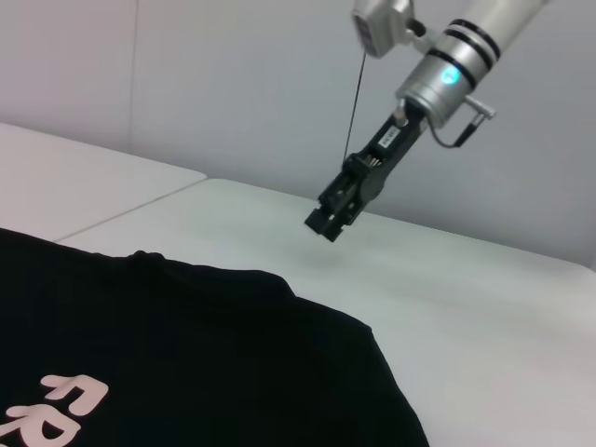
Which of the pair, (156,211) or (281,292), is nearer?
(281,292)

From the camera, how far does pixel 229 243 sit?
640 mm

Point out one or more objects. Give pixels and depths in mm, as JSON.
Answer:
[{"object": "white table", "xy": [484, 316], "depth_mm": 565}, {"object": "black shirt", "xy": [186, 354], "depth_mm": 413}, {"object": "grey wall", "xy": [232, 85], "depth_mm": 842}]

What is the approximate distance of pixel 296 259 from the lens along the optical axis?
2.057 feet

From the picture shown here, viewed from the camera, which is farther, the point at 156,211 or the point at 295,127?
the point at 295,127

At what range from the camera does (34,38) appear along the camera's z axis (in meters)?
0.904

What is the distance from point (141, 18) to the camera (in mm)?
845

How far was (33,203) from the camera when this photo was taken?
2.168ft

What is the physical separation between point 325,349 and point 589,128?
0.517 m

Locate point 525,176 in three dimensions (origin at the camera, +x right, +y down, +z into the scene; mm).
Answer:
(319, -68, 780)

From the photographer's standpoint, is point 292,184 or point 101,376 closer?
point 101,376

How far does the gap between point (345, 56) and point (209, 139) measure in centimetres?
24.5

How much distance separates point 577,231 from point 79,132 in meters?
0.775

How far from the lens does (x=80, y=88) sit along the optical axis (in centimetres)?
91.3

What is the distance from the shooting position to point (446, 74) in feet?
1.601

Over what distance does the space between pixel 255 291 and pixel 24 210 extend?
297 millimetres

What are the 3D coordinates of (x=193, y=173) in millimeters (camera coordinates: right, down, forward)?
(-154, -83, 889)

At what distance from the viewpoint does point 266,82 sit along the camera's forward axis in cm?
82.6
